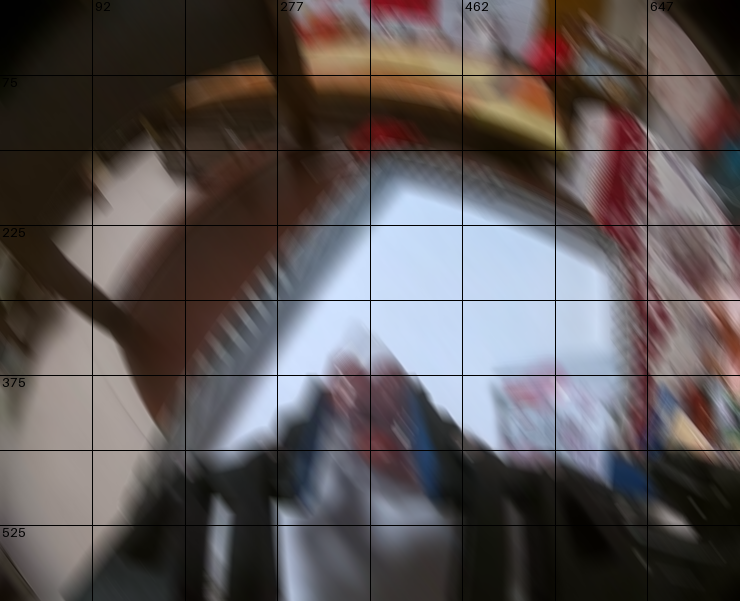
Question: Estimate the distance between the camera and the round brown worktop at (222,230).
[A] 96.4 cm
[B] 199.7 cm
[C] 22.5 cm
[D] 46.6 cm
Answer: [C] 22.5 cm

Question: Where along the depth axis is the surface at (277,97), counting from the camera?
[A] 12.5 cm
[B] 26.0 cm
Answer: [B] 26.0 cm

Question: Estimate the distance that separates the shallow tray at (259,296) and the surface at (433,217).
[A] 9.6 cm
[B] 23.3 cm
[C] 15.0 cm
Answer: [C] 15.0 cm

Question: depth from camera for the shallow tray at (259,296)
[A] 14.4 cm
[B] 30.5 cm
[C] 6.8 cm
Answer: [A] 14.4 cm

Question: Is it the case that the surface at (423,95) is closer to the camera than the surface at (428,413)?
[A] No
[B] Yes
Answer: [A] No

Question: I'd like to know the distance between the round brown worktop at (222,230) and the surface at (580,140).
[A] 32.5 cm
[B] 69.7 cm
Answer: [B] 69.7 cm

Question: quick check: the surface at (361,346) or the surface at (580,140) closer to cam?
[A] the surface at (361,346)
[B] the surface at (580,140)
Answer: [A] the surface at (361,346)

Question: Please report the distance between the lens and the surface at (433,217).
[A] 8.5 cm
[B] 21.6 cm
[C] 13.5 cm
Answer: [B] 21.6 cm

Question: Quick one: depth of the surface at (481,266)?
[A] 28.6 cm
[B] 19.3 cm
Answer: [B] 19.3 cm

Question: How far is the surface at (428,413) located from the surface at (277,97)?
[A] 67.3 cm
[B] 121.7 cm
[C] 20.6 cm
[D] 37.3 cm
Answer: [D] 37.3 cm

